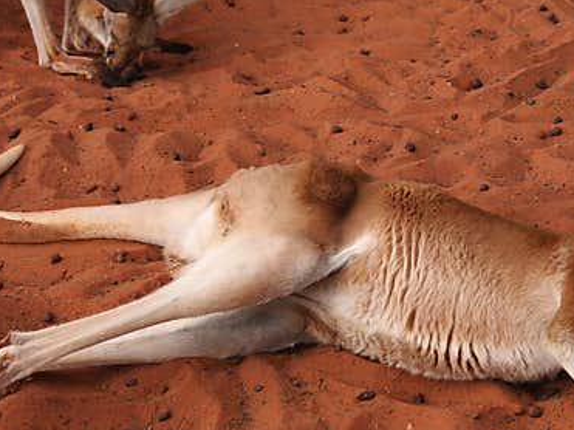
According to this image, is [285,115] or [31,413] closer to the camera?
[31,413]

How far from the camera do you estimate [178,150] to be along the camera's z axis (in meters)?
4.99

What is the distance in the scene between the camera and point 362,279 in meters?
3.74

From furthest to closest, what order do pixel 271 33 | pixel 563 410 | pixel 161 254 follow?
pixel 271 33 > pixel 161 254 > pixel 563 410

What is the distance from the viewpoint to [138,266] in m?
4.19

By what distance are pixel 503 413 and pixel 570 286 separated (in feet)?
1.25

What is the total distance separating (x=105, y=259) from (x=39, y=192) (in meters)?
0.60

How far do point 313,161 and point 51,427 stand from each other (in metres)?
1.04

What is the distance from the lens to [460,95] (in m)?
5.28

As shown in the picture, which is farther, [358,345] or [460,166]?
[460,166]

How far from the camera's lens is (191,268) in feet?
12.2

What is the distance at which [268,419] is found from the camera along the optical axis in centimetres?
350

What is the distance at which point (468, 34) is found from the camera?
5798 millimetres

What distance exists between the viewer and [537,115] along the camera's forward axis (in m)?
5.07

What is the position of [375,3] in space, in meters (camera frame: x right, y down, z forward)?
(0.41, -0.97, 6.23)

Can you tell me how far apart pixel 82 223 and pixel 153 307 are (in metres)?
0.70

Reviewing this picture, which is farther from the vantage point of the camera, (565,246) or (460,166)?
(460,166)

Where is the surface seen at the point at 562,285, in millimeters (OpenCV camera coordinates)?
(737, 187, 3531)

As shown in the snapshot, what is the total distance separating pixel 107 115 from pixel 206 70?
62cm

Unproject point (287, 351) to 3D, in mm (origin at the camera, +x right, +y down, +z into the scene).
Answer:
(0, 390, 3814)

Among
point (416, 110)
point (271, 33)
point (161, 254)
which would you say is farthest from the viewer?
point (271, 33)

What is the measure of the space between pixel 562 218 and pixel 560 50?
144cm

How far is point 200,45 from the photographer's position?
20.1 feet
